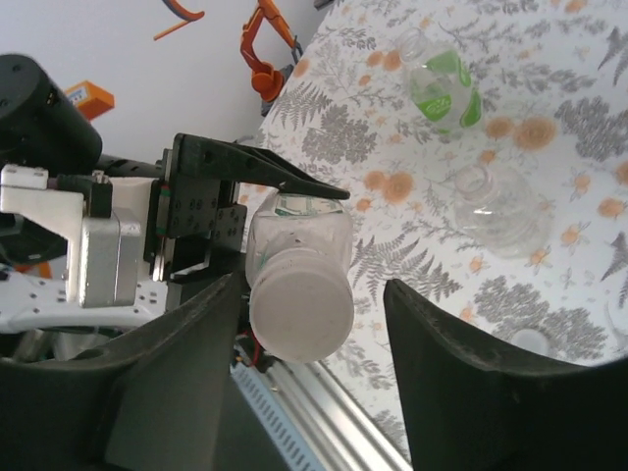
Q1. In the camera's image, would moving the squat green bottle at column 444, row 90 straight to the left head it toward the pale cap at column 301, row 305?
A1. yes

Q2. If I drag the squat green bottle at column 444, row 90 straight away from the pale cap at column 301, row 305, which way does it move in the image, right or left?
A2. right

